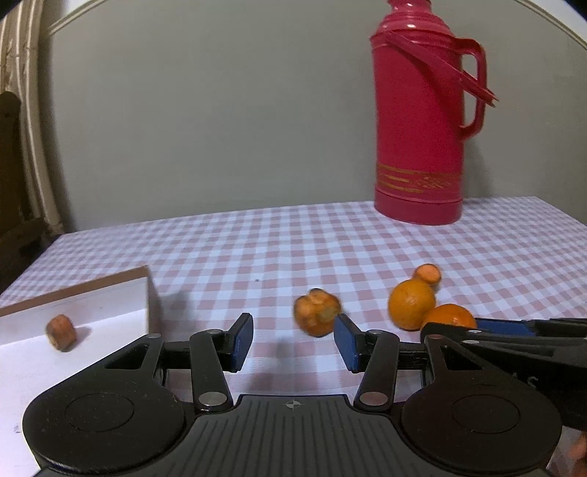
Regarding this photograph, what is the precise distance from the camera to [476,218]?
0.38 m

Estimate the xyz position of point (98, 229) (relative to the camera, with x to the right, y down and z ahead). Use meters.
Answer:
(-0.412, -0.050, 0.471)

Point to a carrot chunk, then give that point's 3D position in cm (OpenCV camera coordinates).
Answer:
(317,316), at (1.7, 4.5, 19.1)

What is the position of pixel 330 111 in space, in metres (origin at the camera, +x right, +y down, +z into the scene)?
(0.065, -0.246, 0.429)

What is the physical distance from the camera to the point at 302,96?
1.369 ft

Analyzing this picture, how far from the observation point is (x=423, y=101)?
0.959 feet

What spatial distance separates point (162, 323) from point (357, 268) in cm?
20.0

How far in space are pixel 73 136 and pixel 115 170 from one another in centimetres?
15.2

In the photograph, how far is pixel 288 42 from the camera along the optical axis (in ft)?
1.22

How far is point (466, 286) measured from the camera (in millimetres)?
233

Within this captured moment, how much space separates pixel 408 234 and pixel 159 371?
341 millimetres

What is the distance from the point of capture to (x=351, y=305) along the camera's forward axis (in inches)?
9.15

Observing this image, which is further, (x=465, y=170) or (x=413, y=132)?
(x=465, y=170)

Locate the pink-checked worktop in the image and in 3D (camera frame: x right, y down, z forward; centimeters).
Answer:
(279, 249), at (-1.7, -0.5, 33.4)

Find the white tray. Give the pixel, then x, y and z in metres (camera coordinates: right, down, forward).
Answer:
[95, 304], at (-0.188, 0.049, 0.208)

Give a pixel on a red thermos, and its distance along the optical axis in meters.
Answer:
[418,128], 0.315 meters

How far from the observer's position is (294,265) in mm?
298

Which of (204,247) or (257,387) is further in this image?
(204,247)

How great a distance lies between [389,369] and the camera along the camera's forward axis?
0.07 metres

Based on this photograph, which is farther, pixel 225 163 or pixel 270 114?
pixel 225 163

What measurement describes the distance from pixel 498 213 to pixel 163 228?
0.60m
